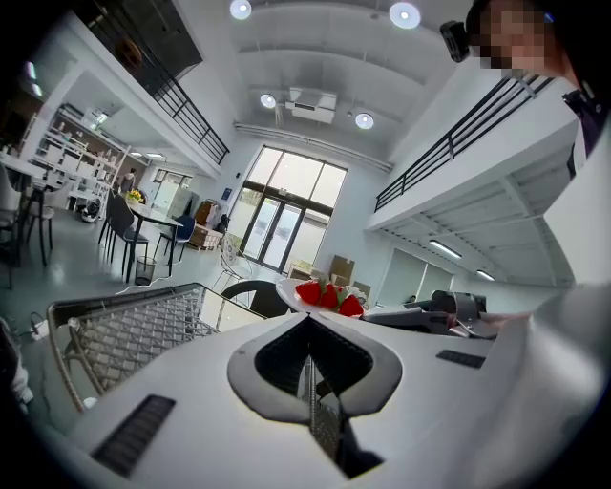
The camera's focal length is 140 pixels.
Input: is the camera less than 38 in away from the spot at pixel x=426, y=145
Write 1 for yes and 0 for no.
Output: 0
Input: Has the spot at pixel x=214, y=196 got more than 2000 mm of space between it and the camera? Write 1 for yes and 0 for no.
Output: 1
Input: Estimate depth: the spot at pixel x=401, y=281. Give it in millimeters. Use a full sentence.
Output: From the viewpoint of this photo, the spot at pixel x=401, y=281 is 4170 mm away.
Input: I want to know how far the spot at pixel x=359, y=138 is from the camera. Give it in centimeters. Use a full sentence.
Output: The camera sees the spot at pixel x=359, y=138 at a depth of 403.1 cm.
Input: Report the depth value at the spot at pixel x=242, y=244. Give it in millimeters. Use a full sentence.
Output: The depth of the spot at pixel x=242, y=244 is 4411 mm.
